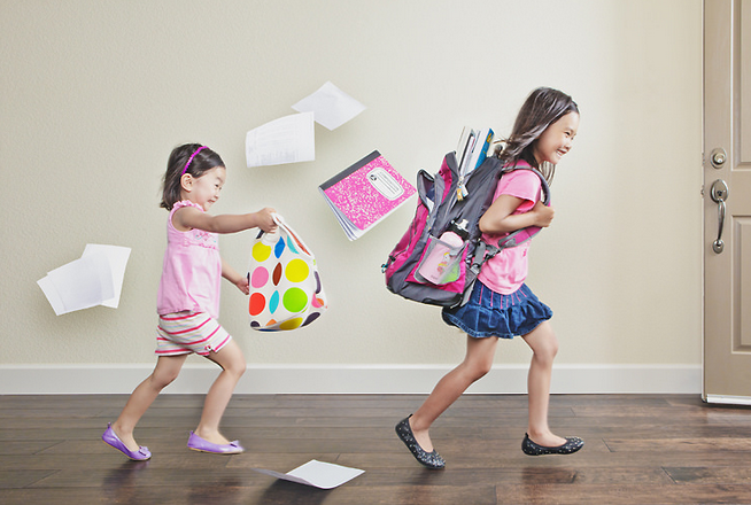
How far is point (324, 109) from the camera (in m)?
2.30
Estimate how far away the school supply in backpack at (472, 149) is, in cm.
167.2
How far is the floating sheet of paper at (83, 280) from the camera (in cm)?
235.2
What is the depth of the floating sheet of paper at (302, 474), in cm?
147.9
